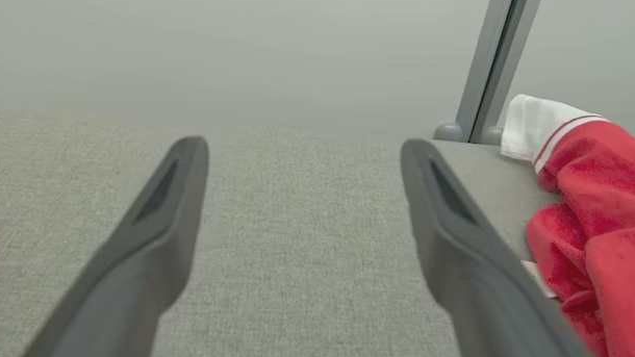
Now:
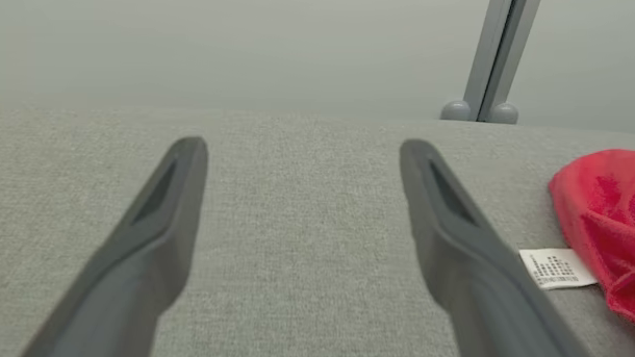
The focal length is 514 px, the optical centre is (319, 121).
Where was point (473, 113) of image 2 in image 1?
[464, 135]
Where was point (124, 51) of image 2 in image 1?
[130, 65]
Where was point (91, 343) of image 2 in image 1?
on the gripper
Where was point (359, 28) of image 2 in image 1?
[357, 51]
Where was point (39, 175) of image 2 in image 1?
[52, 178]
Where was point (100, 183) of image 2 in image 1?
[109, 187]
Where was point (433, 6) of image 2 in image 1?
[428, 32]
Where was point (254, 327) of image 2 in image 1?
[248, 319]
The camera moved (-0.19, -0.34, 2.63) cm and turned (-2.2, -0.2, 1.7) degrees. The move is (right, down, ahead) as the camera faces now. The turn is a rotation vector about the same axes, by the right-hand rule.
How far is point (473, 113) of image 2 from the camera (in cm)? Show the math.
Same point in image 1: (464, 135)
Lens distortion: small
Without the rotation = (464, 135) rotated by (2.2, 0.2, -1.7) degrees = (466, 111)
Parallax in x = 466 − 473 = -7 px, too small to triangulate
Depth by eye ≈ 73.2 cm
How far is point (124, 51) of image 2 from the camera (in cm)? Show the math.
Same point in image 1: (130, 65)
Lens distortion: small
Without the rotation = (130, 65) rotated by (2.2, 0.2, -1.7) degrees = (129, 51)
Parallax in x = 129 − 124 = 5 px, too small to triangulate
Depth by eye ≈ 67.3 cm
